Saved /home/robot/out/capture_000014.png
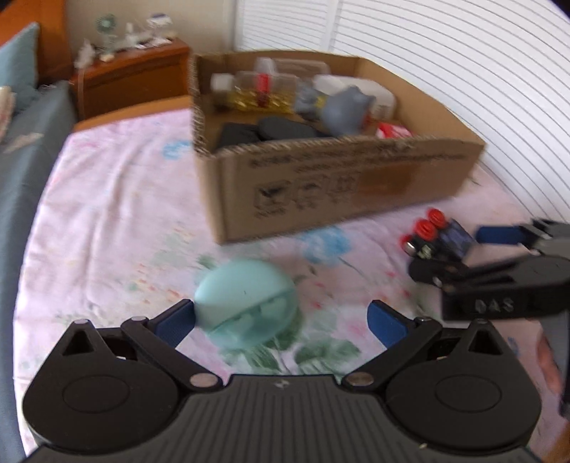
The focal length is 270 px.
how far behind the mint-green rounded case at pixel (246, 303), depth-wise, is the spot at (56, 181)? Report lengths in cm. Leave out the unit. 6.8
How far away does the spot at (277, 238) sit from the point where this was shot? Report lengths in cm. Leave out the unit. 18.6
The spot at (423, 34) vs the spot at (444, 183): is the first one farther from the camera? yep
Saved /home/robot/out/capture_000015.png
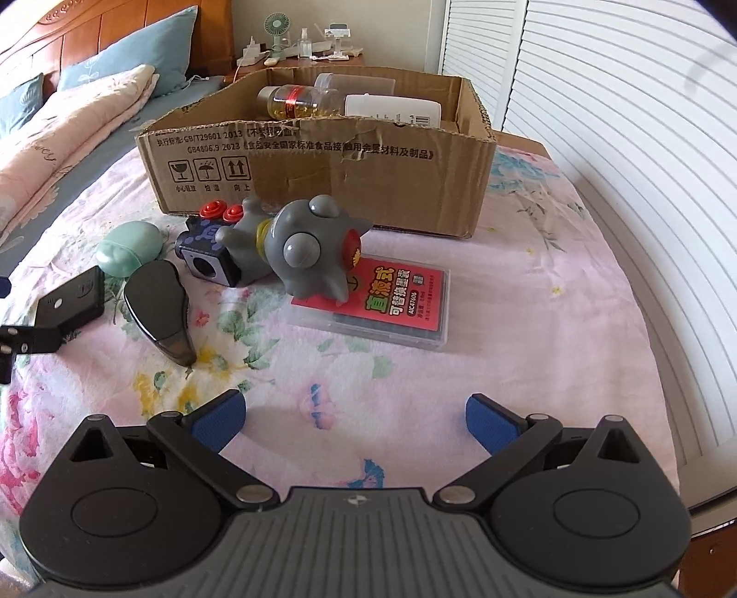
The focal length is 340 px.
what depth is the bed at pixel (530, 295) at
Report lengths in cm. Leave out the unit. 19.3
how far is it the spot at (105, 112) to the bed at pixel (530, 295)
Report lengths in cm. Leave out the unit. 105.4
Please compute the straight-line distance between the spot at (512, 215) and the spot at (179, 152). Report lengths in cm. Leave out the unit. 25.6
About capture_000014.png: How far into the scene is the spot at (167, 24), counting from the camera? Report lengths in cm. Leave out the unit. 74.8
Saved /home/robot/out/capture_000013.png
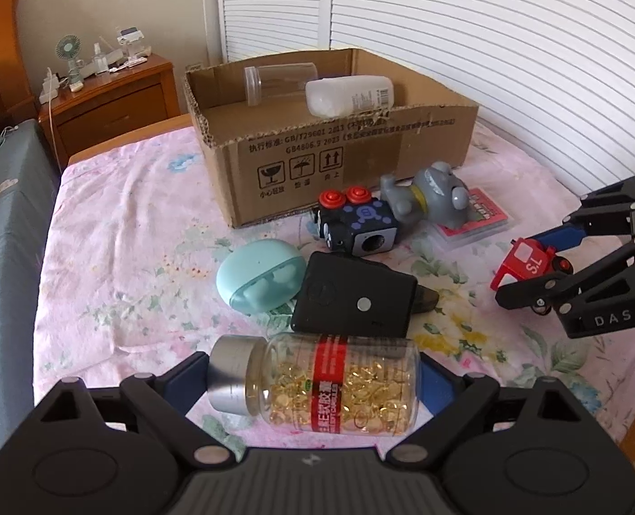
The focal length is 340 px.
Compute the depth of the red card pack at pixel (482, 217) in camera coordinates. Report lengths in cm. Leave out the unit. 26.2
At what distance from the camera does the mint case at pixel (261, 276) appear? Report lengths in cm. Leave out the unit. 20.2
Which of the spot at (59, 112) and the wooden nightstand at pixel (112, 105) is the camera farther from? wooden nightstand at pixel (112, 105)
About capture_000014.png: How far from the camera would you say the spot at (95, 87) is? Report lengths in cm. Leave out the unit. 65.2
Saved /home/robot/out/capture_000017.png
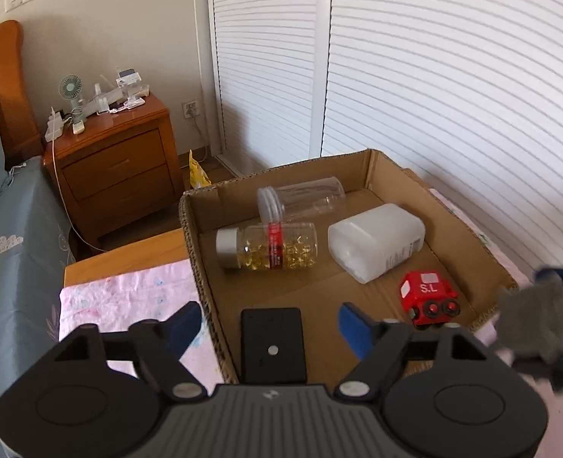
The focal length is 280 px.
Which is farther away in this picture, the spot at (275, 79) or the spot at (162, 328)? spot at (275, 79)
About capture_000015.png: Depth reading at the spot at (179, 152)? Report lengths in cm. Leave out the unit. 19.7
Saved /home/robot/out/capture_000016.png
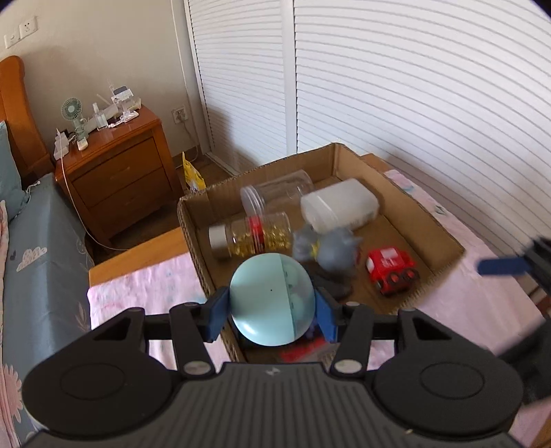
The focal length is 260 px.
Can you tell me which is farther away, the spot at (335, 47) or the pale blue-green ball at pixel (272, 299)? spot at (335, 47)
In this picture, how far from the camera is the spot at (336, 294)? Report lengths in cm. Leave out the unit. 25.5
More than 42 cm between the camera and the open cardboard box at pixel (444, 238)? nope
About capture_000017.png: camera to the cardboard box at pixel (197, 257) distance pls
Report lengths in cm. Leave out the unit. 23.0
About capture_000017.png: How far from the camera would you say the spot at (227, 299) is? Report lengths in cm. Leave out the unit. 25.4
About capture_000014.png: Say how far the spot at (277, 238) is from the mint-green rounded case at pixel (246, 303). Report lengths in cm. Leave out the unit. 6.4
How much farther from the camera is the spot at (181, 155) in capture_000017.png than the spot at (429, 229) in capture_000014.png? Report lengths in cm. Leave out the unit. 122.4
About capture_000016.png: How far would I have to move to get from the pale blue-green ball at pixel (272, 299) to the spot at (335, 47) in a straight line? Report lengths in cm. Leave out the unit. 58.1
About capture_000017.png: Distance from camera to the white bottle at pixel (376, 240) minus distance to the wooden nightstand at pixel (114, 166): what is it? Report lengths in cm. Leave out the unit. -58.8
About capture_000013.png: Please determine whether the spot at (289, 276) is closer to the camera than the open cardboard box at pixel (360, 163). yep
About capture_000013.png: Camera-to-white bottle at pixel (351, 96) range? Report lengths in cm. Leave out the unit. 32.7
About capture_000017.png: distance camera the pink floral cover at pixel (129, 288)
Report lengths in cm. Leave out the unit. 27.3
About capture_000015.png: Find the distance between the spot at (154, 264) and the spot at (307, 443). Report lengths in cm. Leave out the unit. 15.0
